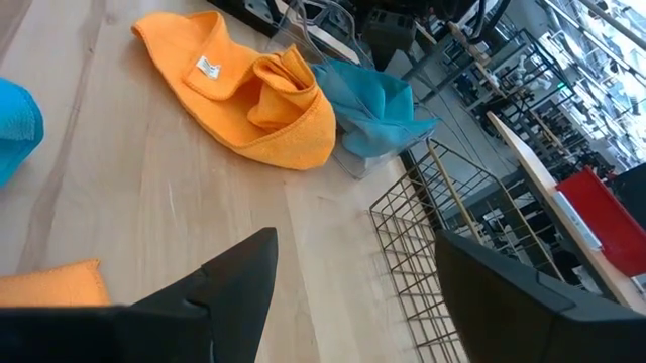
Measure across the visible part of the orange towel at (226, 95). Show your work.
Real size: about 9.6 cm
Edge pixels: (200, 123), (268, 54)
Size in the image = sqrt((268 - 200)^2 + (123 - 54)^2) = 97 px
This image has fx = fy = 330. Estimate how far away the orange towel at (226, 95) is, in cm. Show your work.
Depth = focal length * real size / size in the image = 330 * 9.6 / 97 = 32.7 cm
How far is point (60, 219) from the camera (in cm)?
19.5
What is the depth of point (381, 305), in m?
0.349
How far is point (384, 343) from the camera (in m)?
0.318
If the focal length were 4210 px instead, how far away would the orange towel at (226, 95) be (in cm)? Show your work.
Depth = focal length * real size / size in the image = 4210 * 9.6 / 97 = 416.7 cm
